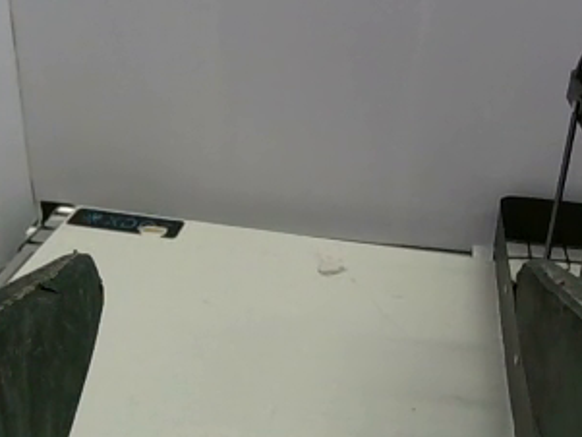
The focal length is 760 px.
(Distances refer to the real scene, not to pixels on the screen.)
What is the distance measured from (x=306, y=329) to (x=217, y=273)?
0.111 metres

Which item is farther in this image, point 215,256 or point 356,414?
point 215,256

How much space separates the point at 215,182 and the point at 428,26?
263 mm

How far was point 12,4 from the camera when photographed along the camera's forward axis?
710mm

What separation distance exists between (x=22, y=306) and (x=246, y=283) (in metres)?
0.562

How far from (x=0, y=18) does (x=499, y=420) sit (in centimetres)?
55.0

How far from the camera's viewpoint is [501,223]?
2.290 ft

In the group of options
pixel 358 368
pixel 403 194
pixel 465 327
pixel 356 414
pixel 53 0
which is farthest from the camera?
pixel 403 194

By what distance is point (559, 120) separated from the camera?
698mm

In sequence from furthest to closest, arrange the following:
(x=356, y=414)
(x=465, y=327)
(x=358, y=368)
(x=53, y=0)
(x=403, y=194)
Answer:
(x=403, y=194)
(x=53, y=0)
(x=465, y=327)
(x=358, y=368)
(x=356, y=414)

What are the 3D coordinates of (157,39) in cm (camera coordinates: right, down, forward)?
(-12.4, -16.7, 71.0)

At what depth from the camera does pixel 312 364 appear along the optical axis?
0.588 m

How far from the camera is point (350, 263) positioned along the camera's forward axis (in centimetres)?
71.4

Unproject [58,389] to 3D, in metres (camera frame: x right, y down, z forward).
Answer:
(-0.039, 0.029, 0.132)

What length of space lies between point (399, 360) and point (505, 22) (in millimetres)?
311

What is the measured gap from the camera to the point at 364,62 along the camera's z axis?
0.695 metres

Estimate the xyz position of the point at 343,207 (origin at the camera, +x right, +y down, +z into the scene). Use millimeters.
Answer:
(54, -11, 772)

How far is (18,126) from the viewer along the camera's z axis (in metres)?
0.757

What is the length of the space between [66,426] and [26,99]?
676 millimetres

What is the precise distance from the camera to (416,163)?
737mm

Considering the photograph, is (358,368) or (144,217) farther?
(144,217)

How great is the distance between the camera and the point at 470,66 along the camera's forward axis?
2.244 feet

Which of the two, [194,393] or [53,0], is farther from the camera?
[53,0]
